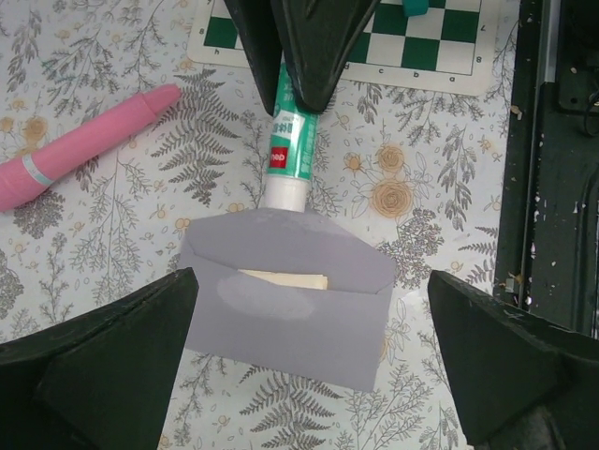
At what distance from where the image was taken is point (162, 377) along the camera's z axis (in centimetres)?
12.0

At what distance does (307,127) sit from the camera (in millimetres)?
164

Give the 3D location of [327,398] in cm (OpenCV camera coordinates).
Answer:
(2.7, 16.8, 38.5)

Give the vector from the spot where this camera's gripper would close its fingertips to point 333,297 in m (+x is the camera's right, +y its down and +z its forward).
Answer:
(0.031, 0.052, 0.250)

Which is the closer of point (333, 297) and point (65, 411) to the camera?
point (65, 411)

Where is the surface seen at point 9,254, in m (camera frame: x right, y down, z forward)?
(-0.321, 0.033, 0.454)

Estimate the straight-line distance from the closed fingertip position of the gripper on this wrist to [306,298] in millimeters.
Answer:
258

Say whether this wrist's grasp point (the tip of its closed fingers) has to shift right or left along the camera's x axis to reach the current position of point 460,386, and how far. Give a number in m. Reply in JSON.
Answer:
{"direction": "right", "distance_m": 0.043}

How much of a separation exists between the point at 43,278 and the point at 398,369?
387 millimetres

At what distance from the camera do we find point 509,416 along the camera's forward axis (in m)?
0.09

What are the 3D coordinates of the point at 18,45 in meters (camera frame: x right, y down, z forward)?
(-0.339, -0.217, 0.497)

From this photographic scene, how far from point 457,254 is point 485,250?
0.090 ft

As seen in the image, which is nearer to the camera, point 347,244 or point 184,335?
point 184,335

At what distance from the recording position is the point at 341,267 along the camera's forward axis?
0.40 m

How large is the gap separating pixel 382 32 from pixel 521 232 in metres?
0.26

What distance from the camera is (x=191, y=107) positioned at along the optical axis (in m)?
0.45

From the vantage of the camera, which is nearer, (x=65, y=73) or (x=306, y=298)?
(x=306, y=298)

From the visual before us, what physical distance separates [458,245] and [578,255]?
0.11 metres

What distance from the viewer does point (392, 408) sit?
376 mm

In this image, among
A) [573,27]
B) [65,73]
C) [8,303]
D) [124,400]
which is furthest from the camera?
[65,73]

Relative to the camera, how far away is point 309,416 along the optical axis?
38.5 centimetres

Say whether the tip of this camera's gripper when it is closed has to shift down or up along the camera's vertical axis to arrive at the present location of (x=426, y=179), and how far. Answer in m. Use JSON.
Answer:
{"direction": "up", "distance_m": 0.066}

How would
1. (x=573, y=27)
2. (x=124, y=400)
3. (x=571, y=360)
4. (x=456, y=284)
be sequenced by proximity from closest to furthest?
(x=571, y=360) < (x=124, y=400) < (x=456, y=284) < (x=573, y=27)

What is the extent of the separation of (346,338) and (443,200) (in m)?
0.17

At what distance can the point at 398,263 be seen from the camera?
0.40 meters

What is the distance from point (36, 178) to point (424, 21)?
0.45 meters

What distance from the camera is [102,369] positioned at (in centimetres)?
8.7
